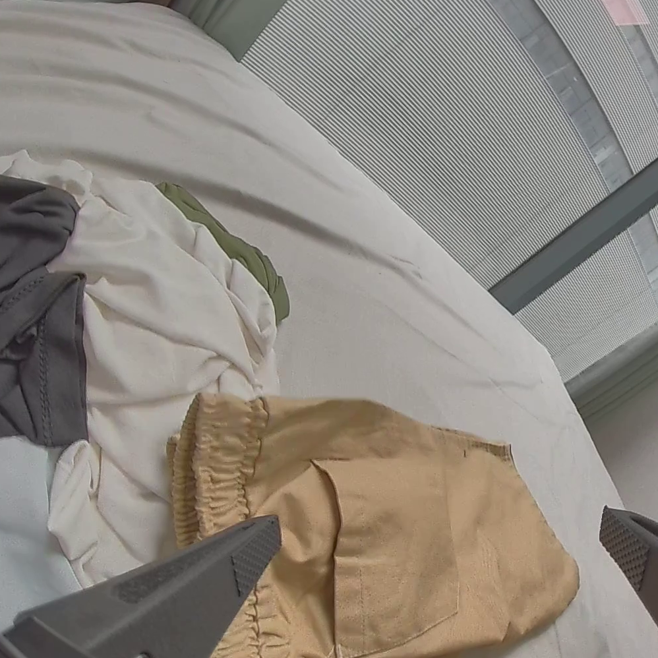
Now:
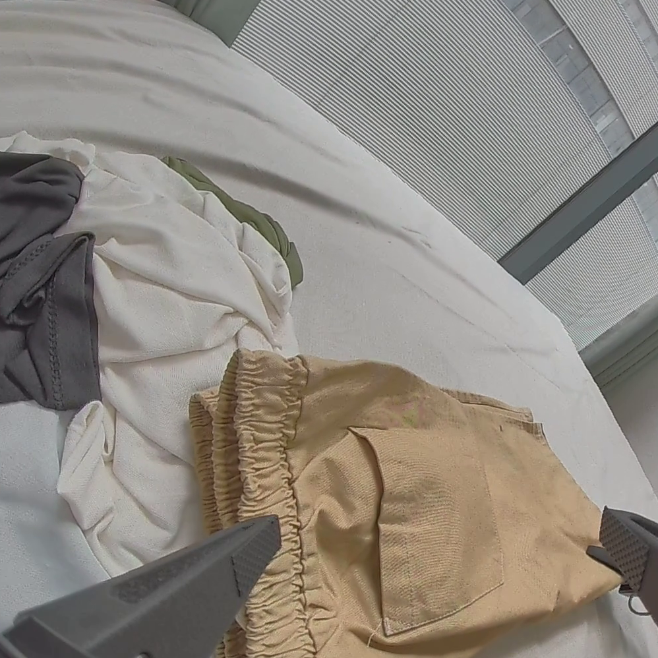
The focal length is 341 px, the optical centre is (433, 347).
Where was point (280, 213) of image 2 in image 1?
[272, 244]
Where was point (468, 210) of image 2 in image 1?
[464, 237]
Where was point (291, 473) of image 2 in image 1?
[249, 509]
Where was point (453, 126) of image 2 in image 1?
[454, 154]
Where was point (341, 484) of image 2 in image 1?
[299, 518]
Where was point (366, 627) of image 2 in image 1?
[319, 653]
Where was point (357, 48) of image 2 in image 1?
[364, 71]
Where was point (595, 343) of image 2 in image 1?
[582, 375]
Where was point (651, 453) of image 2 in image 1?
[633, 484]
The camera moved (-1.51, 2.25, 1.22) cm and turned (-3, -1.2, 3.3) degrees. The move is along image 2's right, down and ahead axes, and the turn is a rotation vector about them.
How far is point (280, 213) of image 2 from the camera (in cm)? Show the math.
In image 1: (272, 244)
Lens distortion: too large to triangulate
Depth by eye ≈ 35.6 cm
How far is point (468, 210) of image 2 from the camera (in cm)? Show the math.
In image 1: (464, 237)
Lens distortion: small
With the camera's turn undone = (464, 237) rotated by (3, 1.2, -3.3) degrees = (465, 215)
Disparity in y = 215 − 210 = 5 px, too small to triangulate
Depth by eye ≈ 130.5 cm
